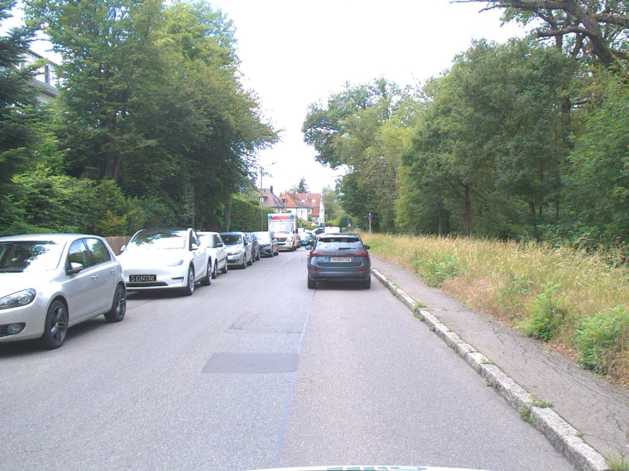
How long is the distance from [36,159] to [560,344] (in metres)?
10.7

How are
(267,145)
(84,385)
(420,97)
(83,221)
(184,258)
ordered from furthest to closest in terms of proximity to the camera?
(420,97)
(267,145)
(83,221)
(184,258)
(84,385)

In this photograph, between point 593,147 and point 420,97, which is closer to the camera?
point 593,147

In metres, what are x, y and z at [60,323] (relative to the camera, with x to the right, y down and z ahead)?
(-3.41, 1.13, 8.72)

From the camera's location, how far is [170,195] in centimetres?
2893

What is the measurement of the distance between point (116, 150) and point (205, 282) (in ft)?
27.0

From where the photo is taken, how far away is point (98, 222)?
79.5 feet

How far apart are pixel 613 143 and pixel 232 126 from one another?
16.9 metres

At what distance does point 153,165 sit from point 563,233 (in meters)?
15.9

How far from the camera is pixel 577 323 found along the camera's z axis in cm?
813

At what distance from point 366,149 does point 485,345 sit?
58.7 metres

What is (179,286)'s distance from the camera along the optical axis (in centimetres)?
1499

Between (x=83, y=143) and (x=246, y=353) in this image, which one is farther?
(x=83, y=143)

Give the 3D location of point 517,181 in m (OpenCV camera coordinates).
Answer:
(6.91, -1.74, 21.34)

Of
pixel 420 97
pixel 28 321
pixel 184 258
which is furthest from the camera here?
pixel 420 97

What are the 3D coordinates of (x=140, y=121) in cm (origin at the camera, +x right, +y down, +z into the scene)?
(-699, -438, 2584)

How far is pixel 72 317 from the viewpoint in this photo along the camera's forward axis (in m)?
9.11

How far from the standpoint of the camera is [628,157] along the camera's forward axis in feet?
48.8

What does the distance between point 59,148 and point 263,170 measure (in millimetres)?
15256

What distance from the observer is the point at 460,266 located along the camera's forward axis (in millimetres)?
15743

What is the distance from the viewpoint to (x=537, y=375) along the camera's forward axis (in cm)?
625

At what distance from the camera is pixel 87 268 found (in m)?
9.71
